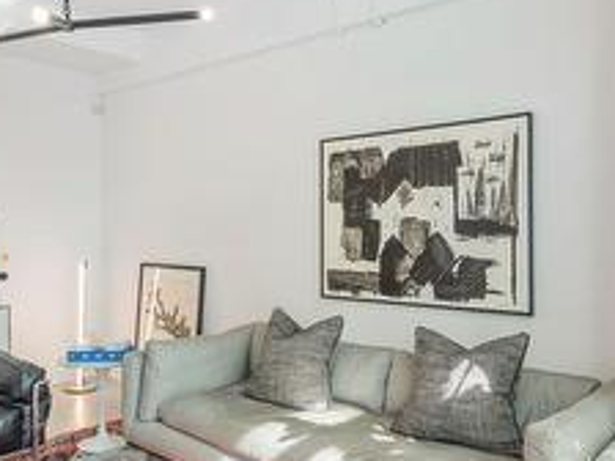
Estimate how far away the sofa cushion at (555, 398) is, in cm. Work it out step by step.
Edges: (515, 412), (598, 378)
Real size ≈ 40.6 cm
Size in pixels = √((598 − 515)² + (412 − 378)²) = 90 px
Focal length ≈ 590 px
Depth = focal length × real size / size in pixels = 590 × 40.6 / 90 = 266.2 cm
